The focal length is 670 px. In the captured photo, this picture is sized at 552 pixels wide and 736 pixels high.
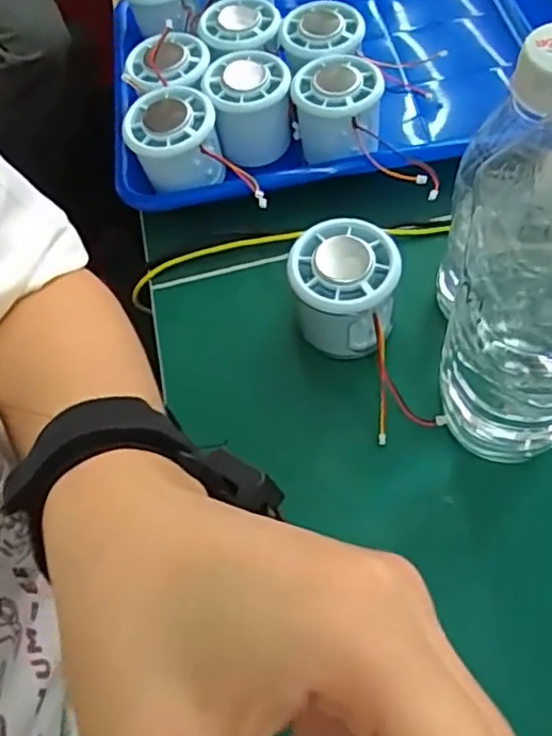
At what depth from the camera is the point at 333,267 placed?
33.1cm

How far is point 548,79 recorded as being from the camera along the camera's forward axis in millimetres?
221

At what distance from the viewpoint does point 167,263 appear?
0.41 m

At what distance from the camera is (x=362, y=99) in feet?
1.24

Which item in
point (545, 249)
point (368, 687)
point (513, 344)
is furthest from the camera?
point (513, 344)

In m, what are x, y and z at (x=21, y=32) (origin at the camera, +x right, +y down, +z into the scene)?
(-0.456, -0.603, 1.121)

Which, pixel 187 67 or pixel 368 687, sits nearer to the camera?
pixel 368 687

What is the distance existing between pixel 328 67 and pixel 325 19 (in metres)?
0.04

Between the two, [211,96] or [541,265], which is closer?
[541,265]

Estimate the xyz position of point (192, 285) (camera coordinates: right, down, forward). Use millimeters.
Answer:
(-52, -53, 414)

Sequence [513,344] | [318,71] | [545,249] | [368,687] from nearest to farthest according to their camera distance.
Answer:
[368,687] → [545,249] → [513,344] → [318,71]

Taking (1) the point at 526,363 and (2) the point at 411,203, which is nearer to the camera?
(1) the point at 526,363

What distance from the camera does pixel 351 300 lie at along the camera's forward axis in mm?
323

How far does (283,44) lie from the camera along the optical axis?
41.3 centimetres

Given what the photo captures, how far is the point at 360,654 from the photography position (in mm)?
125

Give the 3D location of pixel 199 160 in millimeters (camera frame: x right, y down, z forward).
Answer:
(-46, -127, 392)

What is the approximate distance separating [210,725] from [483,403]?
241mm

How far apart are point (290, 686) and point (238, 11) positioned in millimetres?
431

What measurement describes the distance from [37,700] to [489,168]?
297 mm

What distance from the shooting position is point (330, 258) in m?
0.33

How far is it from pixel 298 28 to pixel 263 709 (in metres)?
0.40

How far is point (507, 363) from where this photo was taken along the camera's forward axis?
0.32 m

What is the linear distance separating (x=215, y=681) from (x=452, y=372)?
0.24 meters
